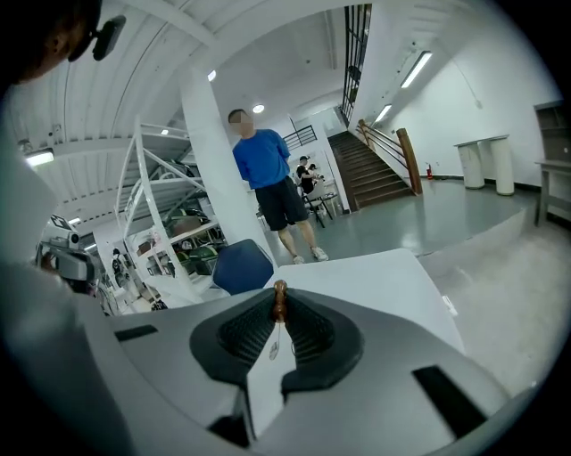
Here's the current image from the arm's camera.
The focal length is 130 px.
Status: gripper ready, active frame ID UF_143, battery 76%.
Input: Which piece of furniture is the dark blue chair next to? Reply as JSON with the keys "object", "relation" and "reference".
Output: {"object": "dark blue chair", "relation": "next to", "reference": "white table"}
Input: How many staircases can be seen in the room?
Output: One staircase
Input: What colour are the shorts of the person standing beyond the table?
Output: The shorts are black.
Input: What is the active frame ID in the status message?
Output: The active frame ID is UF_143.
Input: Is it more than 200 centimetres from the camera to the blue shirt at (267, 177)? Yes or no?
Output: no
